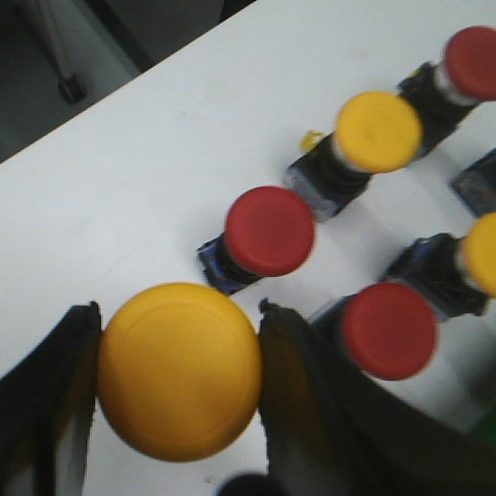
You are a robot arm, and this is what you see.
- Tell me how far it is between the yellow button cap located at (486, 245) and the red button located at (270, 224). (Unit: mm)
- ~91 mm
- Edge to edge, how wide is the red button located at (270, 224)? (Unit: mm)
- ~37 mm
